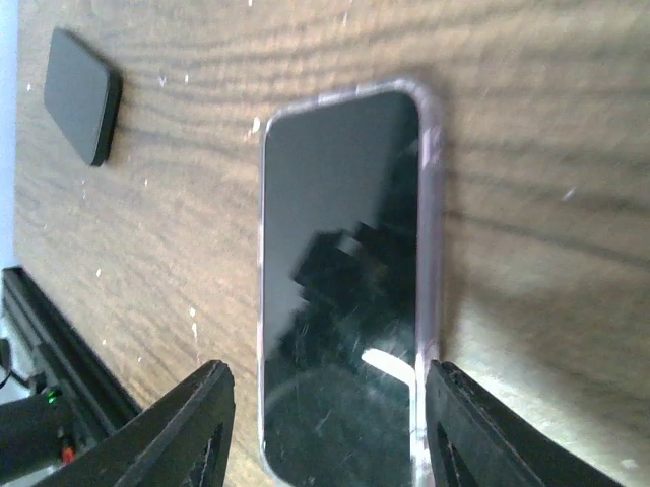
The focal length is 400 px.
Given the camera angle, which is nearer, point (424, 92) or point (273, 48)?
point (424, 92)

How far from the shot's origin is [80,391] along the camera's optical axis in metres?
0.339

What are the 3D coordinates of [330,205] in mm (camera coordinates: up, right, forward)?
(13, 3, 138)

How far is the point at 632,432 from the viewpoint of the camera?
3.67 inches

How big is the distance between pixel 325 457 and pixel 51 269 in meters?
0.375

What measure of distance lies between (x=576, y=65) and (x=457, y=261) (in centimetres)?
5.9

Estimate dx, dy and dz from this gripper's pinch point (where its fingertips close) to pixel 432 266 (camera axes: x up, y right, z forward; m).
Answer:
(0.028, 0.031, 0.021)

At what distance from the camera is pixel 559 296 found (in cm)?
10.2

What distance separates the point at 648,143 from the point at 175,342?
23.2cm

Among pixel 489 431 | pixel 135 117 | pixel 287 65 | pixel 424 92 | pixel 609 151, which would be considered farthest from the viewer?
pixel 135 117

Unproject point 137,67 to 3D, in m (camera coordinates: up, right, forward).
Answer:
(0.114, -0.120, 0.254)

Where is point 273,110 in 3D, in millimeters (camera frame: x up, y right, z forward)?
(58, -21, 171)

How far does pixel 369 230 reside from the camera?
0.421ft

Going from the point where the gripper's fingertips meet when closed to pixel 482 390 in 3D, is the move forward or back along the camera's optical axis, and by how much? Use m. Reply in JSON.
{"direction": "back", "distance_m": 0.019}

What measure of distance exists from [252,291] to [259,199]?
46 millimetres

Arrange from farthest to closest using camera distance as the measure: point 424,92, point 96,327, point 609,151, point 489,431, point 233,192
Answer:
point 96,327
point 233,192
point 424,92
point 609,151
point 489,431

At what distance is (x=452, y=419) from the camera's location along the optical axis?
8.1 cm

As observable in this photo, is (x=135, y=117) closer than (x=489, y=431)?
No

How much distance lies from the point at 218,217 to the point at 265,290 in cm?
5.8

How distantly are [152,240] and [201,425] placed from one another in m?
0.194

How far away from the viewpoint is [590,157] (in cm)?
9.6

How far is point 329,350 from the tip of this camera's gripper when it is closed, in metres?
0.047

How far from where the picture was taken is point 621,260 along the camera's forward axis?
0.306 feet

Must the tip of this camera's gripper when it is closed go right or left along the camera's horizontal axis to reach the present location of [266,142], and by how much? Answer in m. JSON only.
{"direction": "left", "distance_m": 0.024}

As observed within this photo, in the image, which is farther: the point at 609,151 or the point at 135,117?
the point at 135,117

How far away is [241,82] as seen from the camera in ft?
0.606

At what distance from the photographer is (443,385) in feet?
0.283
